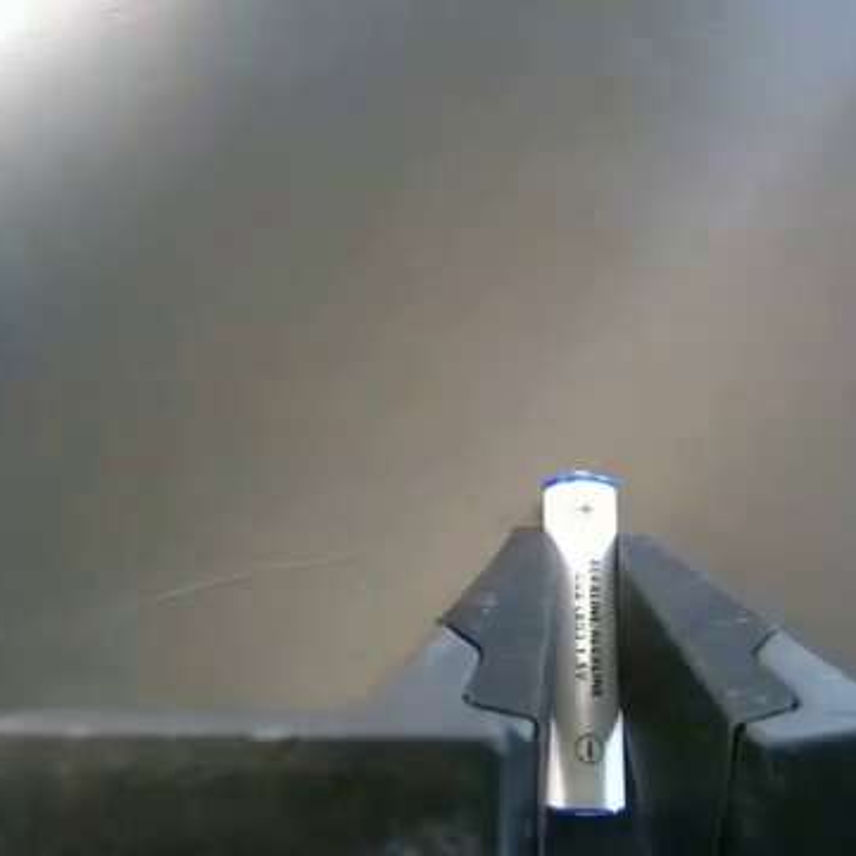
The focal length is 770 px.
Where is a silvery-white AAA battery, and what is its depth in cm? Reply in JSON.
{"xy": [583, 776], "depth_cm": 8.6}
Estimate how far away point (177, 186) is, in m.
0.130
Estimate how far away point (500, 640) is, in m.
0.072
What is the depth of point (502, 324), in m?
0.120
